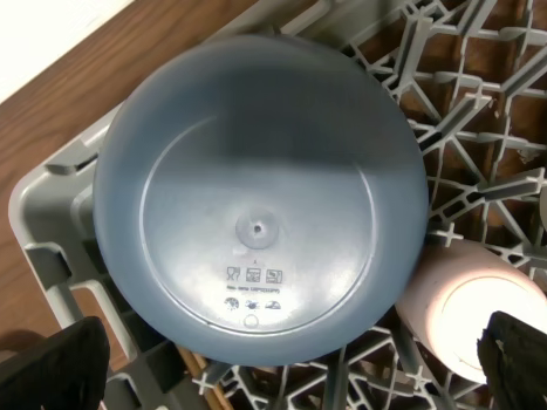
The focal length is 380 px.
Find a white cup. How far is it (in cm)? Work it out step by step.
Location: (467, 285)
Edges: (430, 351), (513, 268)
Span in pixels = √((513 - 430)² + (351 - 268)²) = 117 px
Actual span ≈ 5.6 cm
Distance = focal length × actual span / span in pixels = 380 × 5.6 / 117 = 18.2 cm
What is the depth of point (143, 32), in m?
0.339
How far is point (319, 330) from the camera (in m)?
0.206
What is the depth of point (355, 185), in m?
0.186
